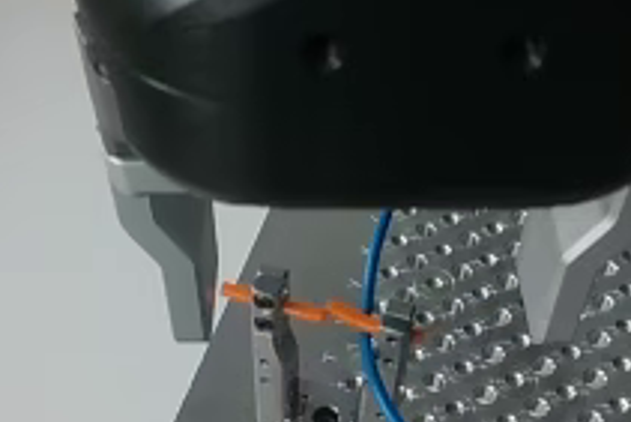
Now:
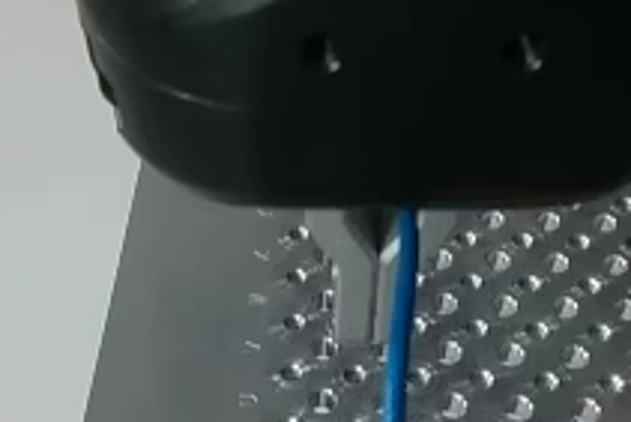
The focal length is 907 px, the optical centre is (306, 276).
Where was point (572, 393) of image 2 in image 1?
[588, 365]
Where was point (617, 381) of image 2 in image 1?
[628, 365]
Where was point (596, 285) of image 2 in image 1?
out of view
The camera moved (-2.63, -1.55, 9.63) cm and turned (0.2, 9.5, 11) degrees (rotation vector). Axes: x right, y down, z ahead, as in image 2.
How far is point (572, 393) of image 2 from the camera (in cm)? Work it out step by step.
Match in image 1: (588, 365)
Lens distortion: small
With the camera's turn undone = (588, 365) rotated by (-0.2, -9.5, -11) degrees = (442, 325)
Parallax in x = 442 − 572 = -130 px
Pixels from centre = 442 − 306 = 136 px
Depth = (focal length × move right − pixels from centre × move ahead) ÷ parallax = (907 × (-2.63) − 136 × 9.63) ÷ (-130) = (-2385.41 − 1309.68) ÷ (-130) = -3695.09 ÷ (-130) = 28.4 cm
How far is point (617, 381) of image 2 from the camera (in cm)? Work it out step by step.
Match in image 1: (628, 365)
Lens distortion: small
With the camera's turn undone = (628, 365) rotated by (-0.2, -9.5, -11) degrees = (478, 318)
Parallax in x = 478 − 617 = -139 px
Pixels from centre = 478 − 306 = 172 px
Depth = (focal length × move right − pixels from centre × move ahead) ÷ parallax = (907 × (-2.63) − 172 × 9.63) ÷ (-139) = (-2385.41 − 1656.36) ÷ (-139) = -4041.77 ÷ (-139) = 29.1 cm
